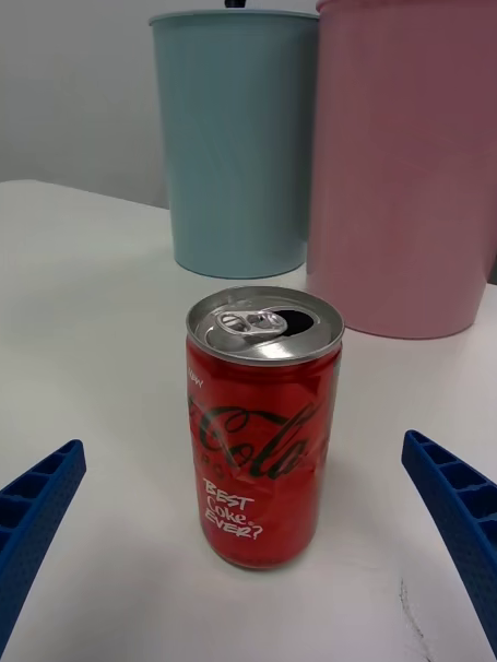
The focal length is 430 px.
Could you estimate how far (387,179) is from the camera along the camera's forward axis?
280mm

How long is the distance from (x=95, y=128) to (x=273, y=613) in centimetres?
166.2

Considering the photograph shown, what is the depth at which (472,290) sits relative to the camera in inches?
12.69

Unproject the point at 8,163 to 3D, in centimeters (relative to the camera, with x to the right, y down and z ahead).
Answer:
(-74.3, -51.9, 129.6)

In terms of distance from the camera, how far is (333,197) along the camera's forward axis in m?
0.314

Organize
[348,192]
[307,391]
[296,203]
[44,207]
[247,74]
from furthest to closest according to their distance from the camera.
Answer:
1. [44,207]
2. [296,203]
3. [247,74]
4. [348,192]
5. [307,391]

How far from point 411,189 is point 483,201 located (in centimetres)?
4.9

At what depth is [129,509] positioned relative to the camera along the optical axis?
198mm

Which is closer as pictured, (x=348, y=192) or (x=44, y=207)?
(x=348, y=192)

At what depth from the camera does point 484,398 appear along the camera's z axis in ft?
0.892

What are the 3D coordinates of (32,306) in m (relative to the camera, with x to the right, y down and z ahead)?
(-0.192, -0.022, 0.376)

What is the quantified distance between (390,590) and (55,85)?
1614mm

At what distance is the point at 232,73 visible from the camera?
336 millimetres

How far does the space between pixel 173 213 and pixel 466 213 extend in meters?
0.274

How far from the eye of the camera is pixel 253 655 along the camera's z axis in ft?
0.485

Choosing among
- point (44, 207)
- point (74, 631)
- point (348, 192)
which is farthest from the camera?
point (44, 207)

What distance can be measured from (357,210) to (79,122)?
4.778 ft

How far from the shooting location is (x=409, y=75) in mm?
247

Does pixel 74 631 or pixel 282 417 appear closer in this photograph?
pixel 282 417

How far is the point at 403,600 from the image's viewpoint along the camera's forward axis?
6.49 inches

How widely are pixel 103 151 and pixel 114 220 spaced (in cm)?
111.5

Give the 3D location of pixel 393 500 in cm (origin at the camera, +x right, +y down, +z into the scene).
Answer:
(6.9, 8.1, 20.4)

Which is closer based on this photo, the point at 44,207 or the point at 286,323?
the point at 286,323
